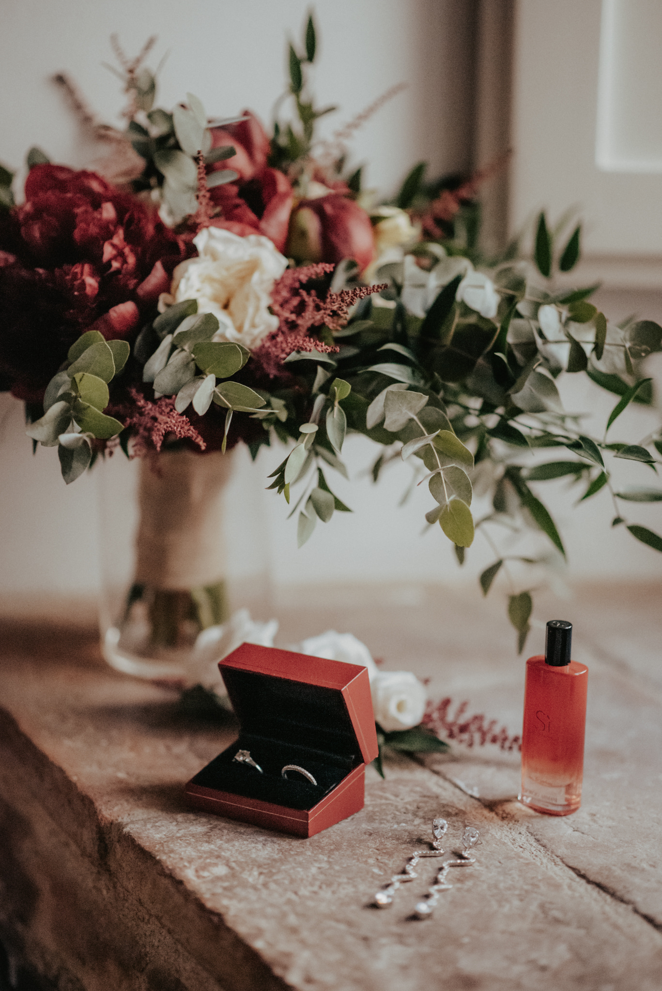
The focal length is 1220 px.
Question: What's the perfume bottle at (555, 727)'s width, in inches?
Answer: 1.3 in

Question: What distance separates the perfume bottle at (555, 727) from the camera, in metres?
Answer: 0.675 m

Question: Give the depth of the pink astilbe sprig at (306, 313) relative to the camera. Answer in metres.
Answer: 0.676 m

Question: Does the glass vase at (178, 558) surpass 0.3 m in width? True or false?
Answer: false

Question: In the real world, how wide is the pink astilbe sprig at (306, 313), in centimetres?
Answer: 5.0 cm

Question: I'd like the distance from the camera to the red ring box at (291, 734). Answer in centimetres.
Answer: 69.6 cm

